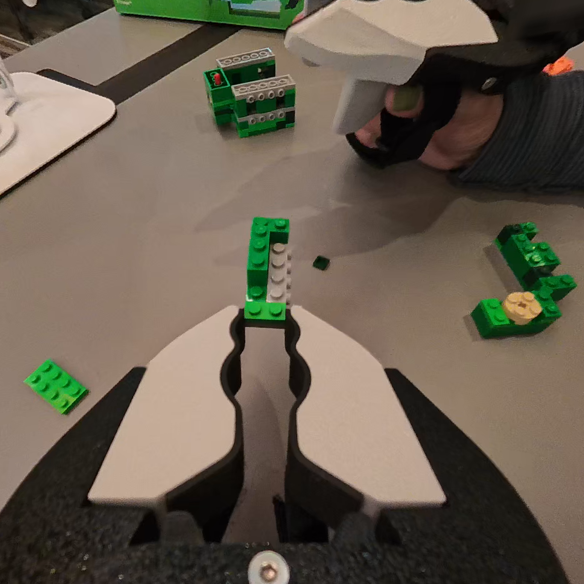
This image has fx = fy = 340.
**Question:** In terms of depth, which comes first from the camera: the surface at x=179, y=3 or the surface at x=52, y=0?
[a] the surface at x=52, y=0 [b] the surface at x=179, y=3
**Answer:** [b]

**Question:** Find which of the surface at x=21, y=17 and the surface at x=165, y=185 lies farther from the camera.
[a] the surface at x=21, y=17 [b] the surface at x=165, y=185
**Answer:** [a]

**Question:** In this picture, how far from the camera is the surface at x=168, y=179?
[a] 455 mm [b] 274 mm
**Answer:** [b]

**Question:** So which is further, the surface at x=157, y=98 or the surface at x=267, y=381?
[a] the surface at x=267, y=381 [b] the surface at x=157, y=98
**Answer:** [b]

**Question:** Based on this photo, what's the distance between the surface at x=52, y=0 and the surface at x=157, y=98?
[a] 3054 mm [b] 14208 mm [c] 6587 mm
**Answer:** [a]

**Question:** How far is the surface at x=267, y=381 located from the surface at x=168, y=179?
[a] 95 mm [b] 48 mm [c] 187 mm
**Answer:** [c]

